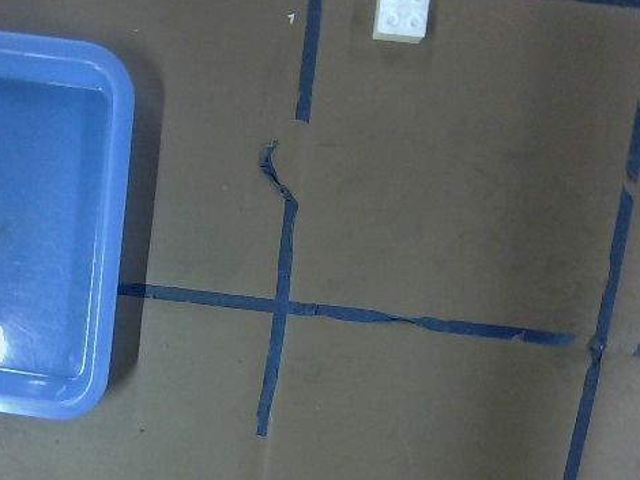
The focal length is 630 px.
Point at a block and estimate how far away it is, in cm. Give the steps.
Position in the image: (402, 25)
Endpoints: (377, 10), (427, 15)
Apparent span = sqrt((427 - 377)**2 + (15 - 10)**2) = 50 px
True span ~ 3.4 cm
Distance from the camera = focal length * true span / apparent span = 630 * 3.4 / 50 = 42.8 cm
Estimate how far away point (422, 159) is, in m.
0.447
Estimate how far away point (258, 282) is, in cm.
46.4
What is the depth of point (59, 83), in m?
0.446
